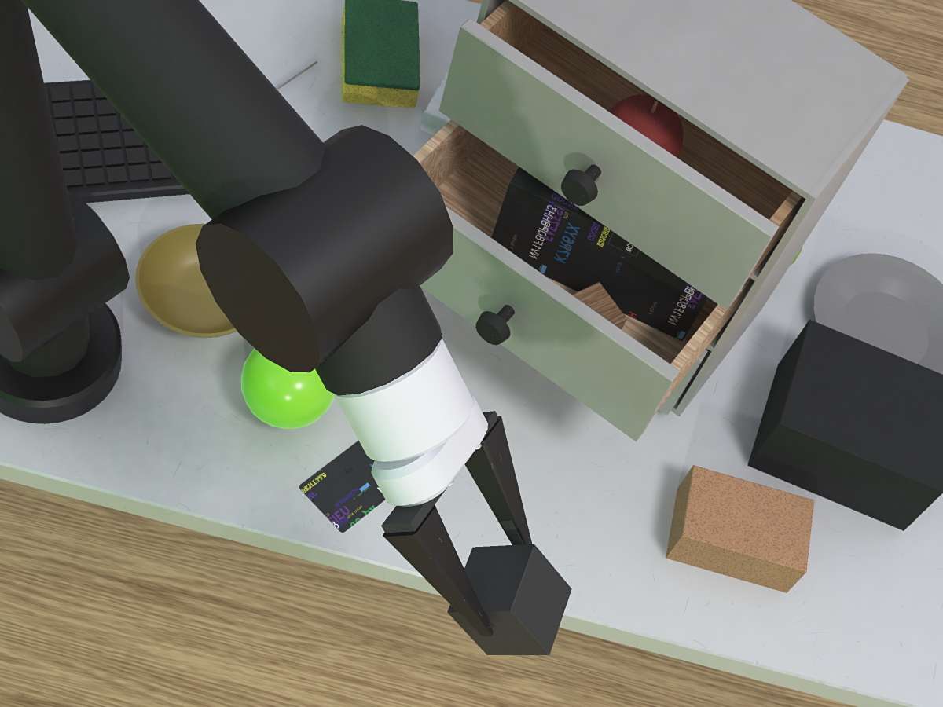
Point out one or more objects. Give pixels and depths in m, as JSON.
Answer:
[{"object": "block", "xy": [515, 599], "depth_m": 0.858}, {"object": "box", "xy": [854, 426], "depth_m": 1.259}]

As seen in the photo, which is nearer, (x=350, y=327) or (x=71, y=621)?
(x=350, y=327)

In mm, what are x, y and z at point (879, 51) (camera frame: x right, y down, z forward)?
(789, -584, 2934)

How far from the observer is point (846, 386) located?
1.279 metres

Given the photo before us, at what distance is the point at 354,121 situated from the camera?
1.430m

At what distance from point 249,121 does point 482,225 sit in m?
0.500

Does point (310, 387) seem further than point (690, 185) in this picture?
Yes

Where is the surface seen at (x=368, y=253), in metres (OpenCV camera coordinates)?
(-0.052, -0.050, 0.760)

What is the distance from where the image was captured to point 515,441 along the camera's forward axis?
4.215ft

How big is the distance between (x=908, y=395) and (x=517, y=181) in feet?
1.288

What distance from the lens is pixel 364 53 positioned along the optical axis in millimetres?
1432

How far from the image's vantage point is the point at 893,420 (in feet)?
4.166

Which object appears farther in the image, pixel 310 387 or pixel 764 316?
pixel 764 316

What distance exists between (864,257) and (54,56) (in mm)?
780

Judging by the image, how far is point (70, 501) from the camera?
2.161 m

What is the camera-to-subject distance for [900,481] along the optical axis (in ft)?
4.112

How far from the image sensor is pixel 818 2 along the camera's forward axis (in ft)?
9.752

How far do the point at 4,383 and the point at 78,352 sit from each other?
61 mm
